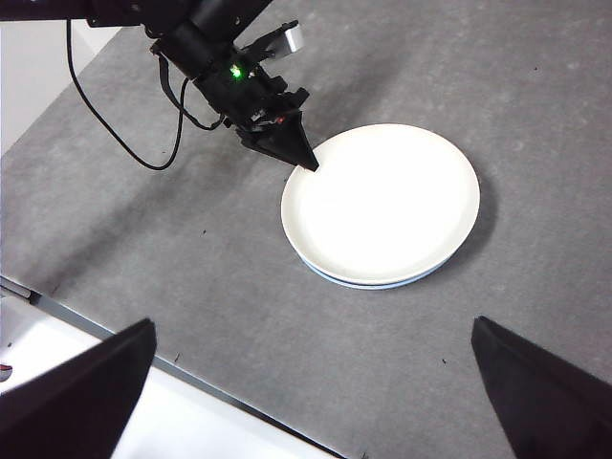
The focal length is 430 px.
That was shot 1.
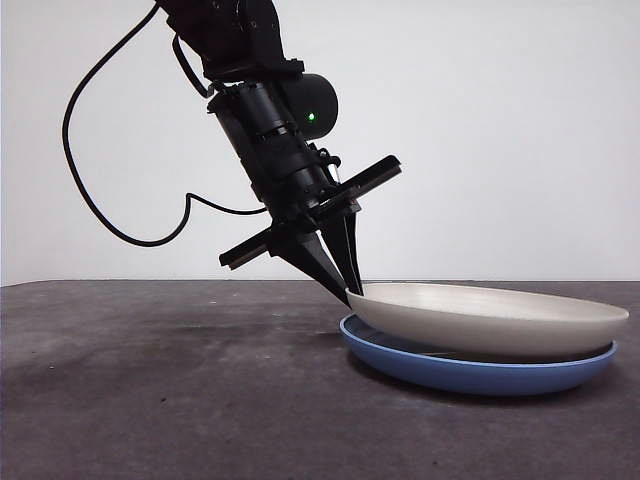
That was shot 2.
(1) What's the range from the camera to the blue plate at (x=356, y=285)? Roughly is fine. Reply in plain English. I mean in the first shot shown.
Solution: The scene depth at the blue plate at (x=356, y=285) is 17 inches.
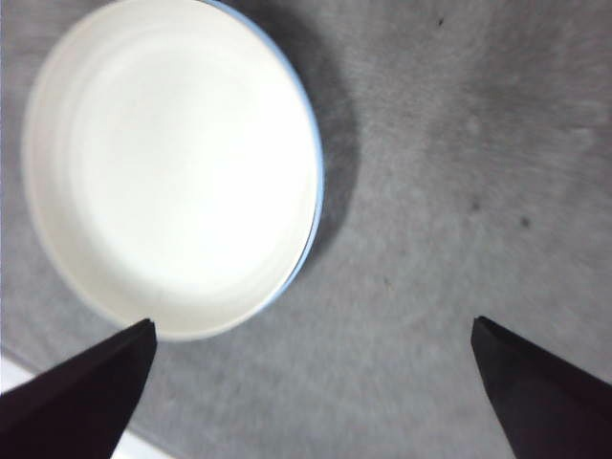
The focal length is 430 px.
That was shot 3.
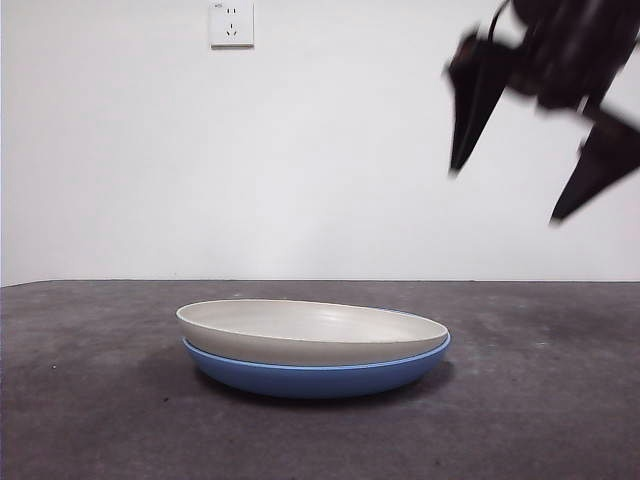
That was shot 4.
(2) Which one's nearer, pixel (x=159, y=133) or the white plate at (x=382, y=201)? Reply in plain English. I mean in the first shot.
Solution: Of pixel (x=159, y=133) and the white plate at (x=382, y=201), the shallower in depth is the white plate at (x=382, y=201).
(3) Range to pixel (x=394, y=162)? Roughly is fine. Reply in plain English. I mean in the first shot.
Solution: Pixel (x=394, y=162) has a depth from the camera of 20 inches.
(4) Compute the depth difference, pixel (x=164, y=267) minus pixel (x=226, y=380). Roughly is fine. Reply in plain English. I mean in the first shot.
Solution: Relative to pixel (x=226, y=380), pixel (x=164, y=267) is further back by 4 inches.
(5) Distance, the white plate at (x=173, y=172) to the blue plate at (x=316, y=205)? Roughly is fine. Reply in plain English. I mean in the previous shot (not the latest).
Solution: Measured in 3D, the distance from the white plate at (x=173, y=172) to the blue plate at (x=316, y=205) is 4 inches.
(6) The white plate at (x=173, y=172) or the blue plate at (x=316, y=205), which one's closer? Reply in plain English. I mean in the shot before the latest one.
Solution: Comparing the blue plate at (x=316, y=205) and the white plate at (x=173, y=172), the smaller distance from the camera belongs to the blue plate.
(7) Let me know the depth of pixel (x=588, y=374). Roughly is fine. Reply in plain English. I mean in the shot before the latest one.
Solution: Along the camera's viewing axis, pixel (x=588, y=374) is 3 inches out.
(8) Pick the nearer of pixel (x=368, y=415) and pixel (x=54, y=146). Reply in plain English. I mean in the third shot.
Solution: Between pixel (x=368, y=415) and pixel (x=54, y=146), the lens is nearest to pixel (x=368, y=415).
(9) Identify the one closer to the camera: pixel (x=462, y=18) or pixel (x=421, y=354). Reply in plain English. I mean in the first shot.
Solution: Of pixel (x=462, y=18) and pixel (x=421, y=354), the camera is closer to pixel (x=421, y=354).
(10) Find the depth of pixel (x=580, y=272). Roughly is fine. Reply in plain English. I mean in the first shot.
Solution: The z-distance from the camera to pixel (x=580, y=272) is 16 inches.
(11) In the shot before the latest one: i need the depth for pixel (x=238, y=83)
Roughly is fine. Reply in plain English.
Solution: The camera sees pixel (x=238, y=83) at a depth of 10 inches.
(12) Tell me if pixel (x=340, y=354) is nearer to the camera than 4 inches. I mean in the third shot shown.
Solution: nope
